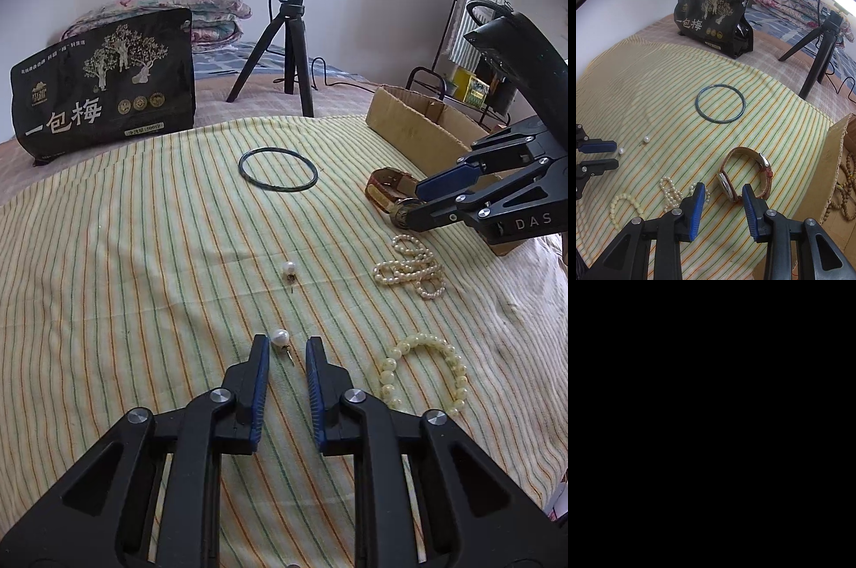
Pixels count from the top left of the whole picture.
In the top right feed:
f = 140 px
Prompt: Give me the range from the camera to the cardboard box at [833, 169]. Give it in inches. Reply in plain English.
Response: From the viewpoint of this photo, the cardboard box at [833, 169] is 3.7 in away.

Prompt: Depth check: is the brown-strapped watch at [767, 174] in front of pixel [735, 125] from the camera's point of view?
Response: Yes.

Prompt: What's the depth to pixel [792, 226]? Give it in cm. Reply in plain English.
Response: Pixel [792, 226] is at a depth of 6.0 cm.

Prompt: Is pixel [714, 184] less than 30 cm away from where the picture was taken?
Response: Yes.

